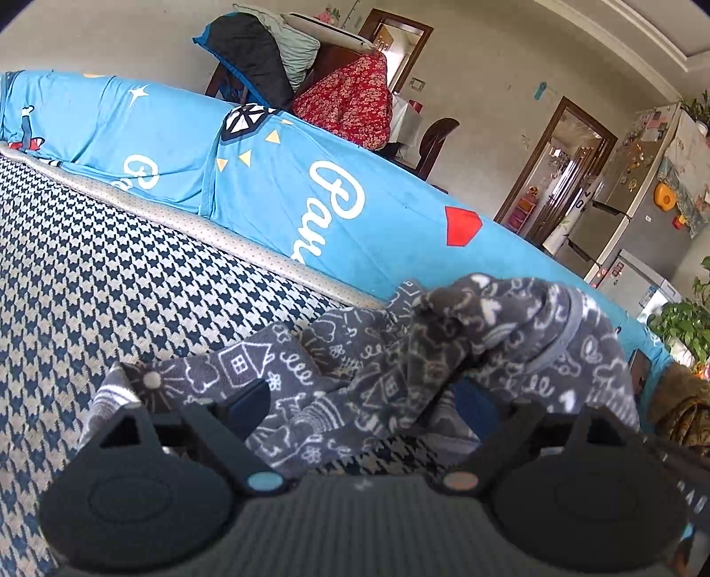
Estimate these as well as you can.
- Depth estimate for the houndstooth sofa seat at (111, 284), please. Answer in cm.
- around 26.6 centimetres
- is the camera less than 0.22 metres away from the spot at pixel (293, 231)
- no
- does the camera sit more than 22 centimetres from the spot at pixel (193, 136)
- yes
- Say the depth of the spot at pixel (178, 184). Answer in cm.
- around 38.8 centimetres
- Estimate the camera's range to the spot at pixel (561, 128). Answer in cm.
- around 330.9 centimetres
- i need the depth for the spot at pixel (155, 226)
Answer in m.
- around 0.370 metres
